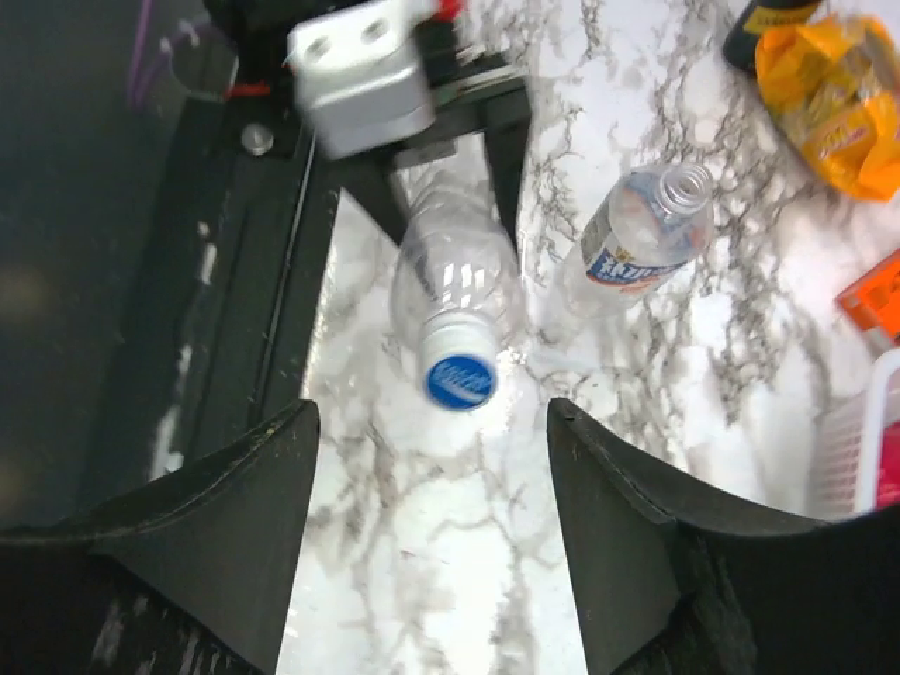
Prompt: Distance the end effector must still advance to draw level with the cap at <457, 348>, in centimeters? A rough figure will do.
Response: 4 centimeters

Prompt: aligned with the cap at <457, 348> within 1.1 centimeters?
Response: no

